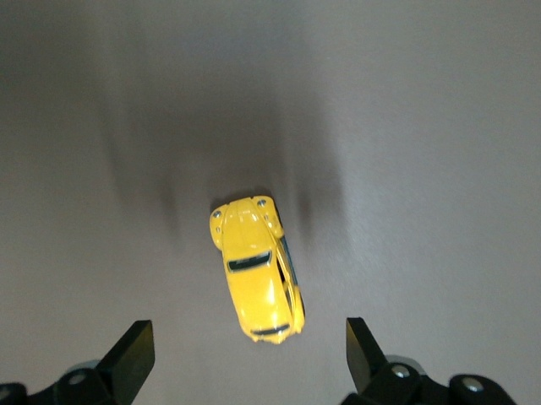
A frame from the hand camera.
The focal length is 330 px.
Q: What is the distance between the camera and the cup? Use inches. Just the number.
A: No cup in this image.
